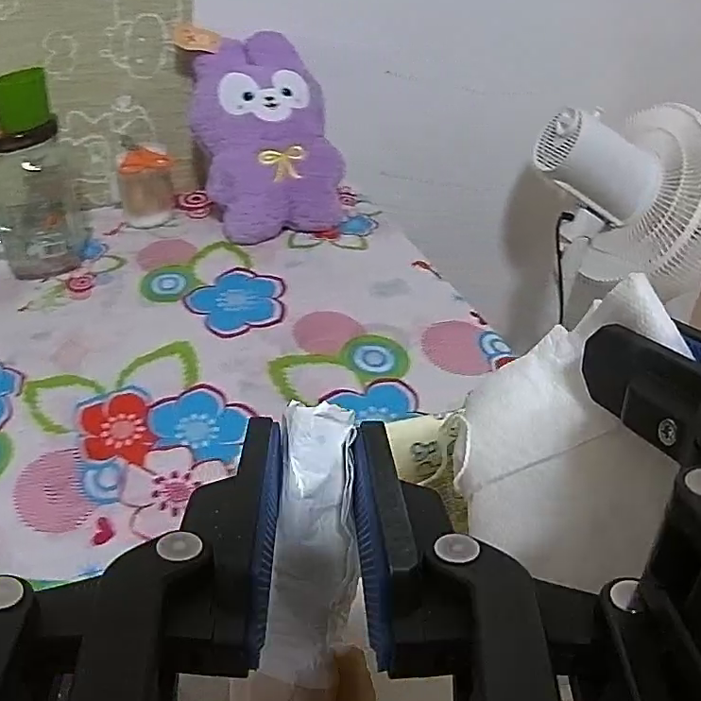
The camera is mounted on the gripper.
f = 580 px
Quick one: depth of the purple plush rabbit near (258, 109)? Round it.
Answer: 53 centimeters.
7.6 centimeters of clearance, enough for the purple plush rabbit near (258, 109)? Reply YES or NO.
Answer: NO.
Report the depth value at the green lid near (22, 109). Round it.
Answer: 43 centimeters.
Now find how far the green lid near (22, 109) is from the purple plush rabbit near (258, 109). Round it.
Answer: 22 centimeters.
